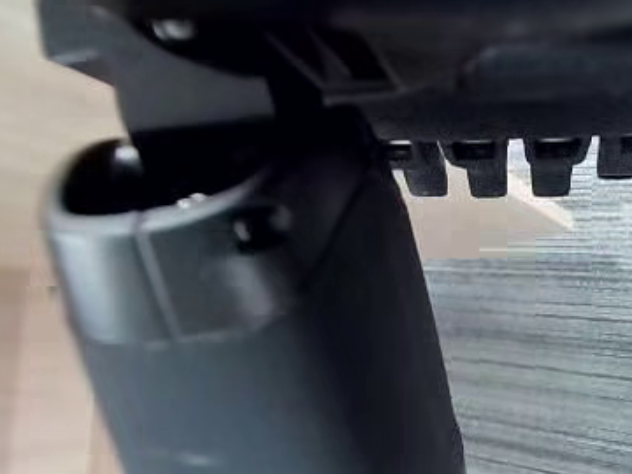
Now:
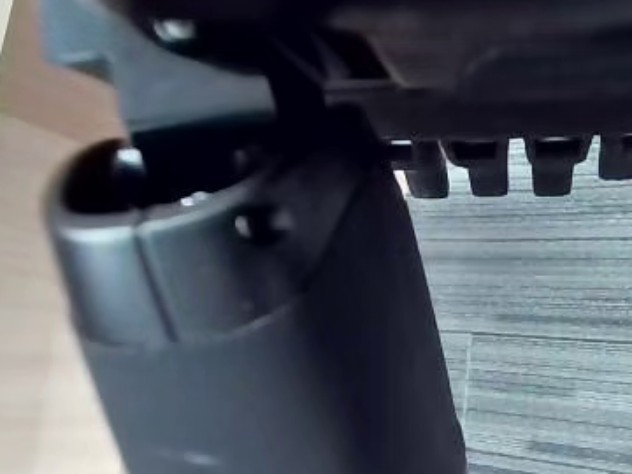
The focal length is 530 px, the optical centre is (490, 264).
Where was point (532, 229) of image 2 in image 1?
hidden
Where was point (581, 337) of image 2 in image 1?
hidden
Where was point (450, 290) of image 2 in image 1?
hidden
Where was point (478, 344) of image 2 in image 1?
hidden
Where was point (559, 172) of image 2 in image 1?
on the gripper
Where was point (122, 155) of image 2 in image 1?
on the gripper
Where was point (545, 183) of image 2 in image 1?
on the gripper
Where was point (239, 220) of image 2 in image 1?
on the gripper
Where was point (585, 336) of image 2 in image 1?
hidden
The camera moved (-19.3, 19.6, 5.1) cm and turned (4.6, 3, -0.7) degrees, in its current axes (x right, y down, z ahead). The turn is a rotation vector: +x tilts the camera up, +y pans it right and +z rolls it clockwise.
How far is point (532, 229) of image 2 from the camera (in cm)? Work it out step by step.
In image 1: hidden, so can't triangulate
Estimated depth: about 60.9 cm
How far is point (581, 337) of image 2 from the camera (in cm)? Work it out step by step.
In image 1: hidden, so can't triangulate
Estimated depth: about 57.1 cm
